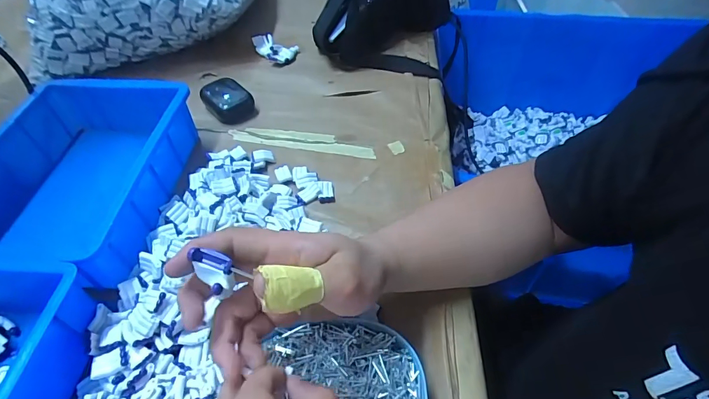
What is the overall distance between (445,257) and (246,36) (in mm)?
562

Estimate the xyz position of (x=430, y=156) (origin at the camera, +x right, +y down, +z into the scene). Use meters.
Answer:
(0.093, -0.053, 0.478)

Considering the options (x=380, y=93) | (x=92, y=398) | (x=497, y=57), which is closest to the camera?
(x=92, y=398)

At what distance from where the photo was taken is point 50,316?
11.35 inches

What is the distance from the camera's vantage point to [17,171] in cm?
42.2

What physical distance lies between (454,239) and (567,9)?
224.5cm

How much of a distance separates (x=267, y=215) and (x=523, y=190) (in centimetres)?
24.8

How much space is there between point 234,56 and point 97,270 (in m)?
0.427

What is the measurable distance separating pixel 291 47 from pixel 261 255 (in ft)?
1.540

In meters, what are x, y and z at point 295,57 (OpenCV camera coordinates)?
(-0.094, -0.226, 0.622)

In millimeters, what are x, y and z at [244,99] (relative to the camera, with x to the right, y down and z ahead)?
(-145, -132, 515)

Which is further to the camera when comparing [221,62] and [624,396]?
[221,62]

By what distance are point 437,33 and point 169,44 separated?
1.453 feet

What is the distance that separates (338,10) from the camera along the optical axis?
585mm

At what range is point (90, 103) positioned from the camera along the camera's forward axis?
0.484m

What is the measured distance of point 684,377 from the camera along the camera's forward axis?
8.80 inches

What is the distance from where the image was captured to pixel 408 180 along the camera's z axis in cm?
44.9

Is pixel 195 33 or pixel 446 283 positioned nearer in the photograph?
pixel 446 283

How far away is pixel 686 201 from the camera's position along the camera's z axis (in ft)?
0.759

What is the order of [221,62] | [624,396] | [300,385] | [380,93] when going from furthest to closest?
[221,62]
[380,93]
[624,396]
[300,385]

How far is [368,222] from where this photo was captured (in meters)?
0.412

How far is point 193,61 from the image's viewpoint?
0.612m
